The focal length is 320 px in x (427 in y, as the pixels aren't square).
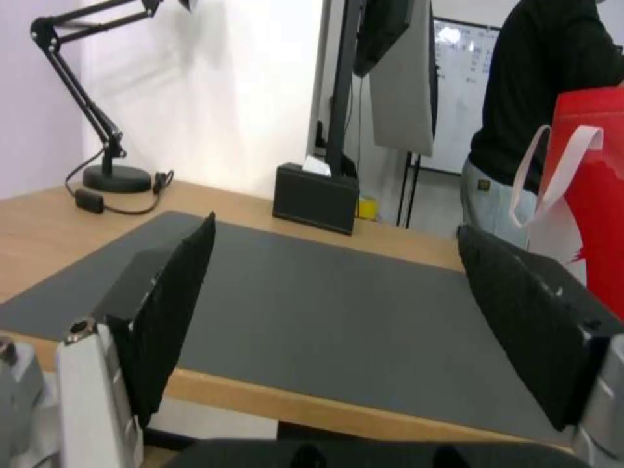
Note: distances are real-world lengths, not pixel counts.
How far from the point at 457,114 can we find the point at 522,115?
63.76 inches

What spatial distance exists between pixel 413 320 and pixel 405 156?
2.831 meters

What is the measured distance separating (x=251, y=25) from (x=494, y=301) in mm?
915

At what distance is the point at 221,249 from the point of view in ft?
1.796

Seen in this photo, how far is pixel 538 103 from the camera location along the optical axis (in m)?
1.182

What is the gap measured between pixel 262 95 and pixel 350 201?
36.9cm

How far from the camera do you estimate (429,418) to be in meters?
0.308

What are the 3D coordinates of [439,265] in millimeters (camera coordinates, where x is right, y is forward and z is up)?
(278, 691, -54)

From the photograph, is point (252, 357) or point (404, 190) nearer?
point (252, 357)

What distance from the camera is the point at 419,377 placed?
14.10 inches

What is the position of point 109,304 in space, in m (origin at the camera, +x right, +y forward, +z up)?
(-0.053, 0.082, -0.014)

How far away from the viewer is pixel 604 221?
0.417 m

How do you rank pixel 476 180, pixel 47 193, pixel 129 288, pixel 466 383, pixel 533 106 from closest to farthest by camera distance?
pixel 129 288 < pixel 466 383 < pixel 47 193 < pixel 533 106 < pixel 476 180

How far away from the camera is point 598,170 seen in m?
0.423

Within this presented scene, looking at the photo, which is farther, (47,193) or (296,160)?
(296,160)

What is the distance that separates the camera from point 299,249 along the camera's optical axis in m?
0.614

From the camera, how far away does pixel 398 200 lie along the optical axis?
3.217 m

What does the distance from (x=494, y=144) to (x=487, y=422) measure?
122.6cm

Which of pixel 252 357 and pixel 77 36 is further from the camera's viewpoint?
pixel 77 36

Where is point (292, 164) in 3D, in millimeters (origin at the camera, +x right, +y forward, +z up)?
(-53, 825, 135)

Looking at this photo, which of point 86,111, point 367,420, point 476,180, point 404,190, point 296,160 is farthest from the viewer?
point 404,190

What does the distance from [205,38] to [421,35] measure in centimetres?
125.3

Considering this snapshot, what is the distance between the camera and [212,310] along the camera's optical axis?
395mm
